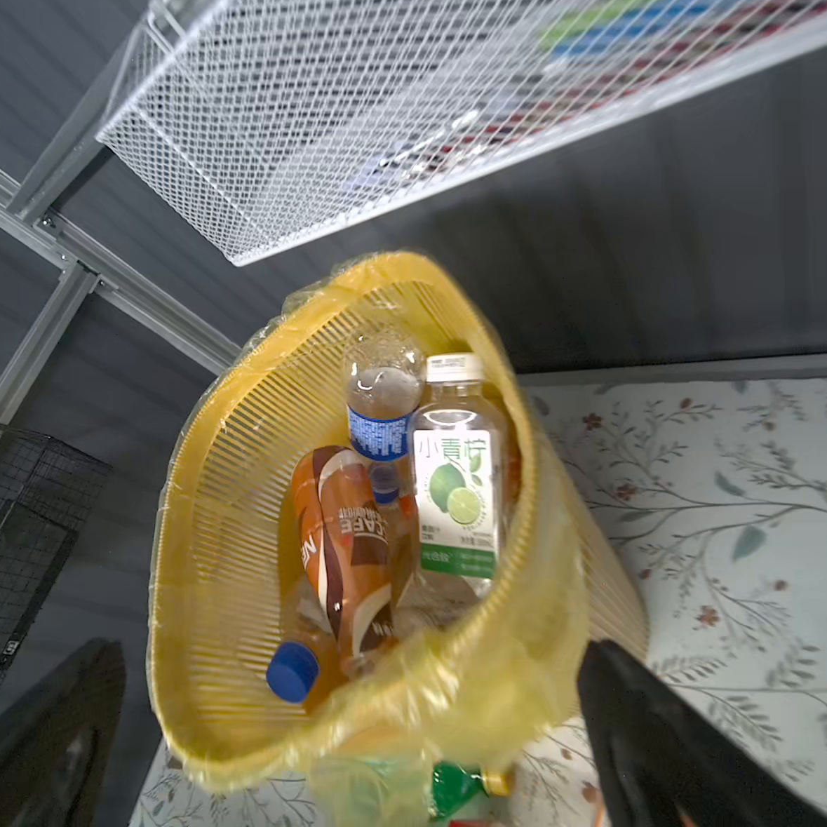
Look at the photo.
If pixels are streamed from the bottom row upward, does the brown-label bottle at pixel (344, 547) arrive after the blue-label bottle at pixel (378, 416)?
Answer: No.
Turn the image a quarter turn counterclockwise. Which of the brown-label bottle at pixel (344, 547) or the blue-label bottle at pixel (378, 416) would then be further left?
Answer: The blue-label bottle.
